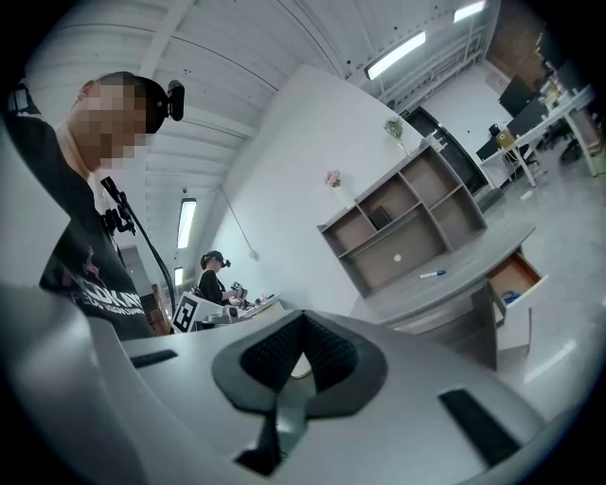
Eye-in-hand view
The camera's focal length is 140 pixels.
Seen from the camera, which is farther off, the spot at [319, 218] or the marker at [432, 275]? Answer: spot at [319, 218]
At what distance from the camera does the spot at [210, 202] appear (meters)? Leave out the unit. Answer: 2.11
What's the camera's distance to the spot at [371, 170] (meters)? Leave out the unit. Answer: 0.84
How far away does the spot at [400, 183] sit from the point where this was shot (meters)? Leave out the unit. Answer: 0.74
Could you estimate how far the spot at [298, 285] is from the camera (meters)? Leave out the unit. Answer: 1.38
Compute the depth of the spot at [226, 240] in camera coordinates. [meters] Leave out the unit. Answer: 2.05
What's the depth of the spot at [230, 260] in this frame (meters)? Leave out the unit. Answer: 2.08
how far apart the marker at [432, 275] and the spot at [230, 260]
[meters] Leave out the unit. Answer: 2.33
